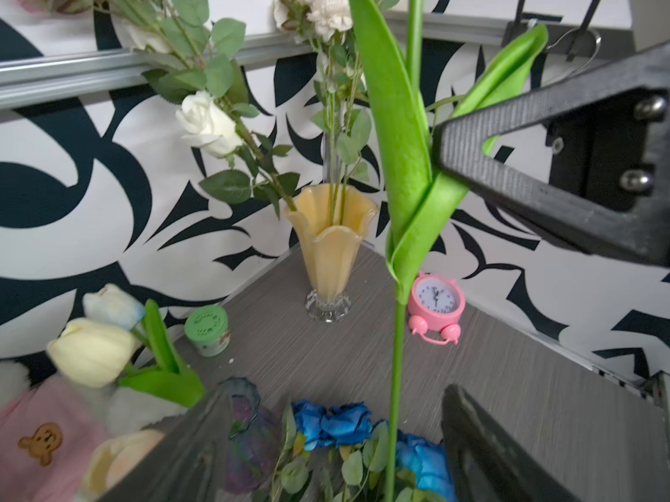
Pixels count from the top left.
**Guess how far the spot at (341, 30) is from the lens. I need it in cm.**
~39.4 cm

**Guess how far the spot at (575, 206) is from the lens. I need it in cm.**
~9.5 cm

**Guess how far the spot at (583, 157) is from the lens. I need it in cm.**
~11.0 cm

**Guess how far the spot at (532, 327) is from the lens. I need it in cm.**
~64.1 cm

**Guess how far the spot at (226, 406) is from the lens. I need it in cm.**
~9.7 cm

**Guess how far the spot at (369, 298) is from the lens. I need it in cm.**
~62.3 cm

